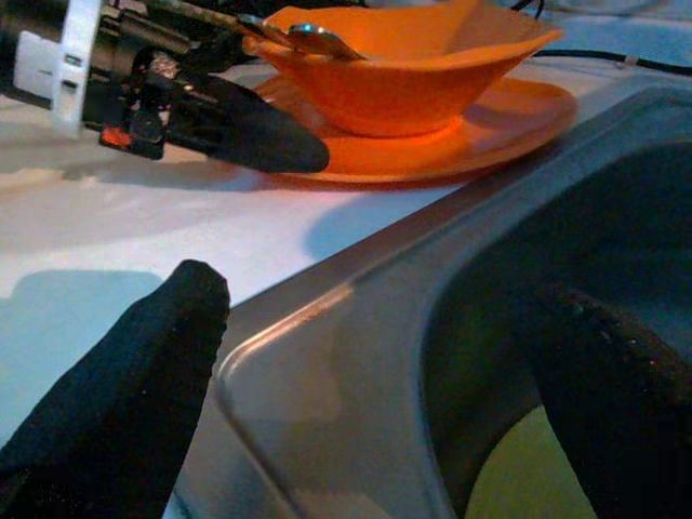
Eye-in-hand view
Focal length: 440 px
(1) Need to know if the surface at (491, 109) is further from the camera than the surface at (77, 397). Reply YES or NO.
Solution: YES
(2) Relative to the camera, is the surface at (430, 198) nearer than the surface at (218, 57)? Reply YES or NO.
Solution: YES
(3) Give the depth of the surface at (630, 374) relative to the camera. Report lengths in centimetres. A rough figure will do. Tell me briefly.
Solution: About 7 centimeters.
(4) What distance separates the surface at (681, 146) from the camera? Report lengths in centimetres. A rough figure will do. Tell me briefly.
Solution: Around 28 centimeters.
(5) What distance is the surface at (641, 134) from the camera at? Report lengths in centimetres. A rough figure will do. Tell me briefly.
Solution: Around 28 centimeters.
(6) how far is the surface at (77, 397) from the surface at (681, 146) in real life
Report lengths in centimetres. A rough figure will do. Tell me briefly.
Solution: Best guess: 34 centimeters.
